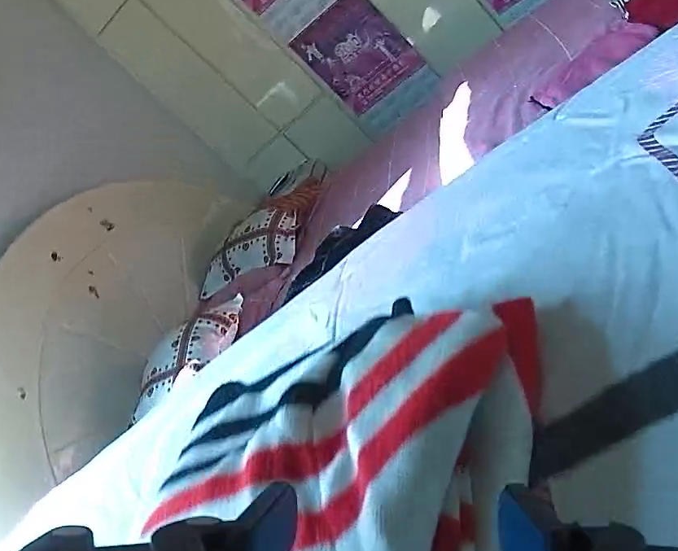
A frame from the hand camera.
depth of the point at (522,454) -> I'd say 0.7 ft.
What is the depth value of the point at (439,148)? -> The depth is 5.1 ft.
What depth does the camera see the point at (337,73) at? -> Its depth is about 8.5 ft.
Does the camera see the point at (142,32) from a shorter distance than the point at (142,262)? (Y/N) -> N
